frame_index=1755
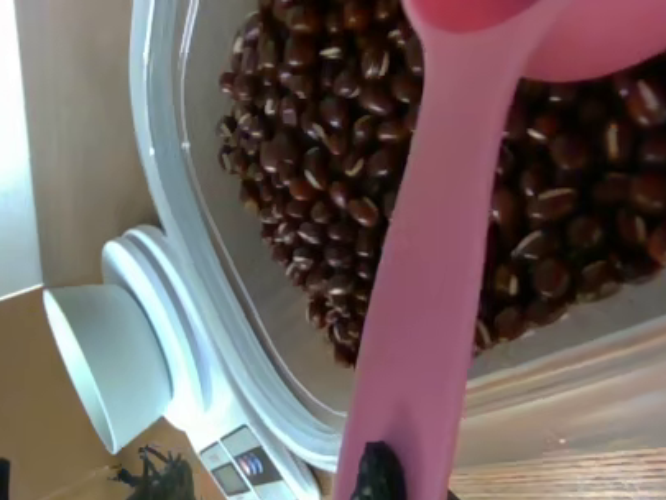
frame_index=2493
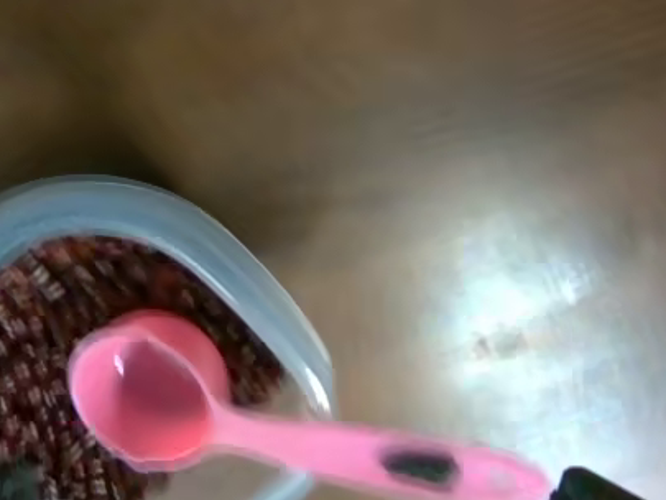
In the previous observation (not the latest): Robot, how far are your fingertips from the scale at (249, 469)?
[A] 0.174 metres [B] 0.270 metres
B
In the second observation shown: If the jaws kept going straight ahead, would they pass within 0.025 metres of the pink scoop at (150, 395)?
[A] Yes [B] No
B
